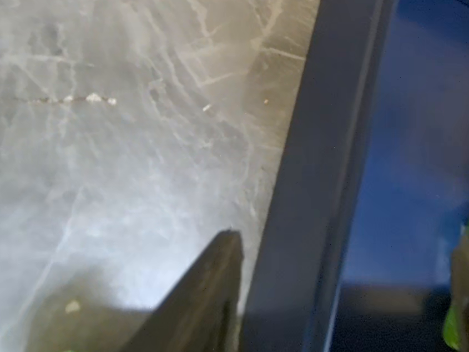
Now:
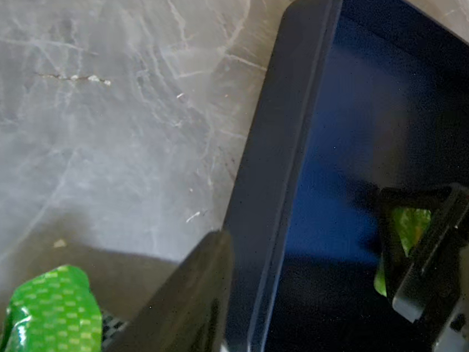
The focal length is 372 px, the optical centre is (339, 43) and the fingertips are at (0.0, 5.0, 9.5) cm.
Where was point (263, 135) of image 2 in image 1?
[301, 143]
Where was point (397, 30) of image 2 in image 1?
out of view
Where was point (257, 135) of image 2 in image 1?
[293, 145]
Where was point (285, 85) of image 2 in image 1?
[327, 76]
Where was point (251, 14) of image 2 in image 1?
out of view
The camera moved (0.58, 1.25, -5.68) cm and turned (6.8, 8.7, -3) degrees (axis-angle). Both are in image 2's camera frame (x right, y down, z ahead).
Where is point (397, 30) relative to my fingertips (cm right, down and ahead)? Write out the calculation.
Match in image 1: out of view, so can't triangulate
Depth by eye ~ 26.7 cm
Right of the camera = (x - centre x) * depth / focal length = (397 - 339) * 26.7 / 372 = 4.2 cm
Down from the camera = (y - centre y) * depth / focal length = (30 - 43) * 26.7 / 372 = -0.9 cm
Offset = (right, down, depth) - fingertips = (4.2, -0.9, 26.7) - (0.0, 5.0, 9.5) = (4.2, -5.9, 17.2) cm
Between the fingers? no
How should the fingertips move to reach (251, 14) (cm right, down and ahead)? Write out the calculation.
Match in image 1: out of view, so can't triangulate
Depth by eye ~ 22.3 cm
Right of the camera = (x - centre x) * depth / focal length = (251 - 339) * 22.3 / 372 = -5.3 cm
Down from the camera = (y - centre y) * depth / focal length = (14 - 43) * 22.3 / 372 = -1.7 cm
Offset = (right, down, depth) - fingertips = (-5.3, -1.7, 22.3) - (0.0, 5.0, 9.5) = (-5.3, -6.7, 12.8) cm
Between the fingers? no
